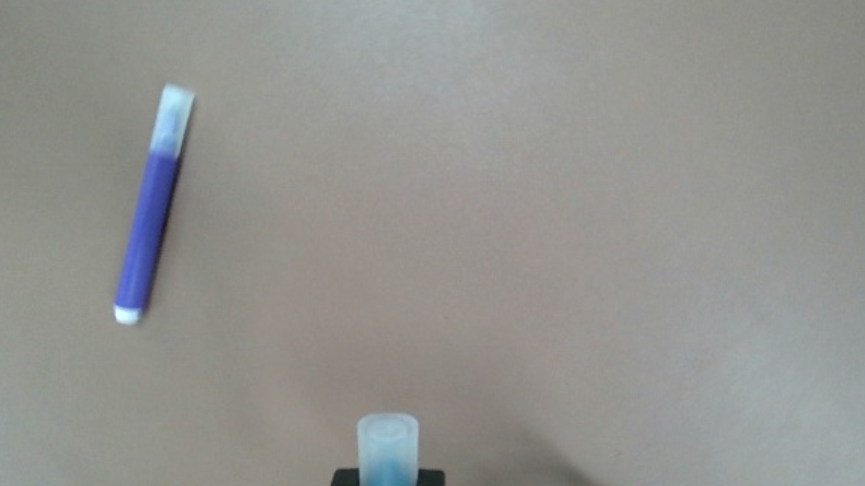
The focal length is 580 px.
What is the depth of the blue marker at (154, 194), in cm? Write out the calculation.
Real size ≈ 13.5 cm
Edges: (125, 324), (179, 88)
Apparent size = √((179 − 125)² + (324 − 88)²) = 242 px
Distance from the camera = focal length × real size / apparent size = 580 × 13.5 / 242 = 32.4 cm
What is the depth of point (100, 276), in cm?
33.7
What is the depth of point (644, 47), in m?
0.305
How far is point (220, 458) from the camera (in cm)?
35.2
